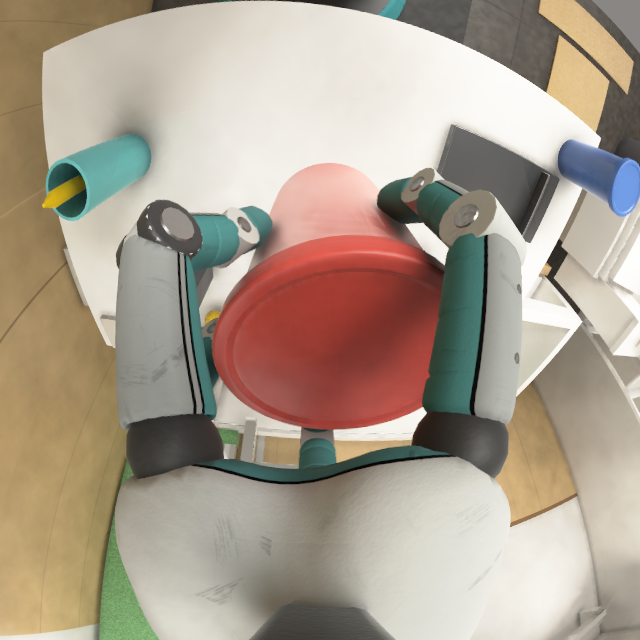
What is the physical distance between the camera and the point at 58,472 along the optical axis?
0.55 meters

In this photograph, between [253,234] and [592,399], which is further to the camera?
[592,399]

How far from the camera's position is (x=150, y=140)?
0.866 ft

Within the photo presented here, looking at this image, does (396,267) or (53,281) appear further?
(53,281)

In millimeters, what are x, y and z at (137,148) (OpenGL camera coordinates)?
(-218, 205, -247)

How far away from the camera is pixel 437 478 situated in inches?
1.21

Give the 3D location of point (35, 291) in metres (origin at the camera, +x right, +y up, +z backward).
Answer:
(-0.794, 0.080, -0.507)

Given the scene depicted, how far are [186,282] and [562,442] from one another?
273.0 cm

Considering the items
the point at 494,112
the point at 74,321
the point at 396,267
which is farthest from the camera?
the point at 74,321

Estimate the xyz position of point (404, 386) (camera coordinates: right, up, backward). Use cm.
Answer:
(3.4, -2.6, -10.8)

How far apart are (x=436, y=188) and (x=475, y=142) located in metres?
0.30

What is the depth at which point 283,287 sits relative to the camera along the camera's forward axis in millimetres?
74

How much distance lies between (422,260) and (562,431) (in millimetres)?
2675

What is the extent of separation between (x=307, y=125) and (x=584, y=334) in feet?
8.17

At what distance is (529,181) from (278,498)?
17.72 inches

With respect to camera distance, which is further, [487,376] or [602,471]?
[602,471]

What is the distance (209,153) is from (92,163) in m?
0.14

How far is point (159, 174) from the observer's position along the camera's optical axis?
297 mm

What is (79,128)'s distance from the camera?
8.91 inches

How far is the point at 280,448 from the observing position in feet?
4.72

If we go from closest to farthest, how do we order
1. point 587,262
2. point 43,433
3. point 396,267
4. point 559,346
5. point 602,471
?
point 396,267 < point 43,433 < point 587,262 < point 559,346 < point 602,471

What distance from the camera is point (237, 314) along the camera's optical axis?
0.255ft

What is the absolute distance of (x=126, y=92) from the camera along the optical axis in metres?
0.21
